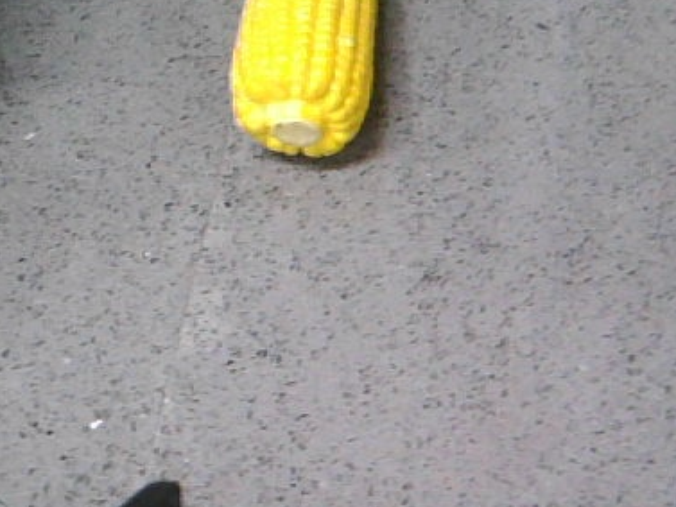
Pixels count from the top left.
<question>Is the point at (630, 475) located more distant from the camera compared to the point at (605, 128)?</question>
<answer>No</answer>
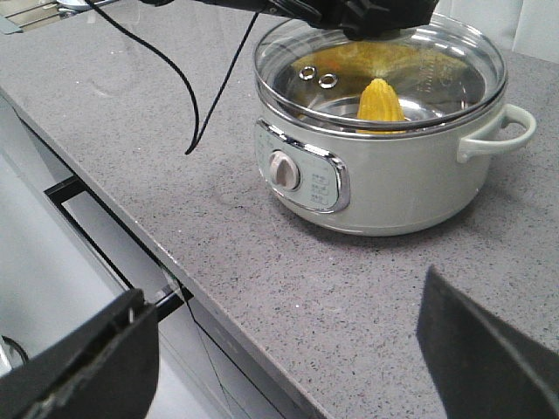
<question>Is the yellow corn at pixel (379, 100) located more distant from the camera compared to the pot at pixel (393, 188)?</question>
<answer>Yes</answer>
